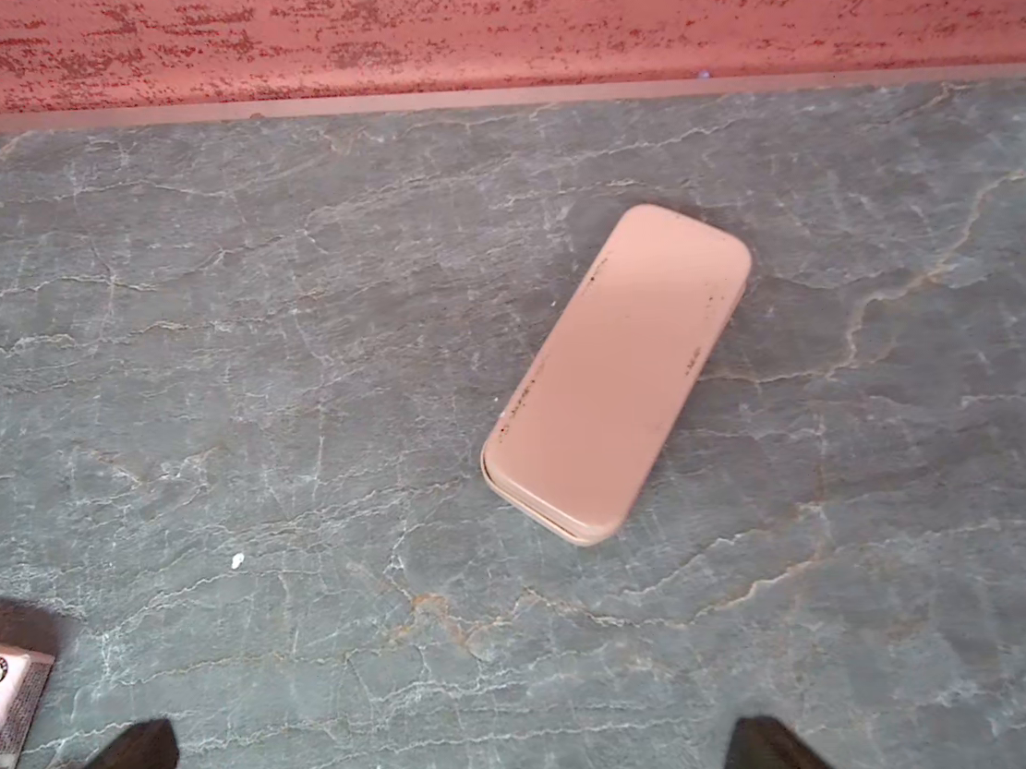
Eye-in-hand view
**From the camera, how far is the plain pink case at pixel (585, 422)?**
28.2 centimetres from the camera.

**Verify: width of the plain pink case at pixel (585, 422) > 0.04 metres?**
Yes.

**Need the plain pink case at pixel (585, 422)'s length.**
That's around 16.4 centimetres.

